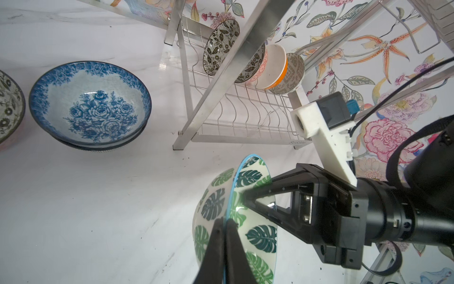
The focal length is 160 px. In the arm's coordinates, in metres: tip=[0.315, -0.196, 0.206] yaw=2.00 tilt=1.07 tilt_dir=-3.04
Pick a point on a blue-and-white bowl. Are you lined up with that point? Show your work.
Blue-and-white bowl: pixel (91, 105)
Spot straight below the gripper: (206, 229)
Error right in the picture: about -0.129 m
Error up in the picture: about 0.148 m
Picture right, in the arm's axes = (cos(yaw), sin(yaw)) = (cos(2.00), sin(2.00)) = (-0.416, 0.909)
Picture up, in the arm's axes = (-sin(yaw), cos(yaw)) = (-0.909, -0.416)
Move = error right * picture right + error up * picture up = -0.129 * (-0.416, 0.909) + 0.148 * (-0.909, -0.416) = (-0.081, -0.179) m
Target = tip + move = (0.315, -0.196) + (-0.081, -0.179) = (0.234, -0.375) m
Length of the move = sqrt((-0.081)^2 + (-0.179)^2) = 0.196 m
Lined up (within 0.02 m)? 0.196 >= 0.02, so no
